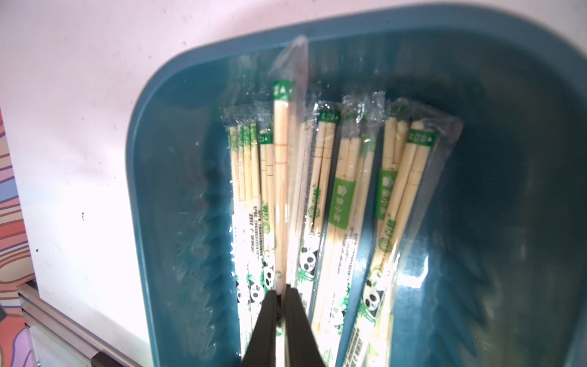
lens-to-spot at (x=157, y=79) distance:
9 cm.
depth of the spot at (x=298, y=316):
8 cm.
depth reading for the spot at (x=223, y=337):
18 cm.
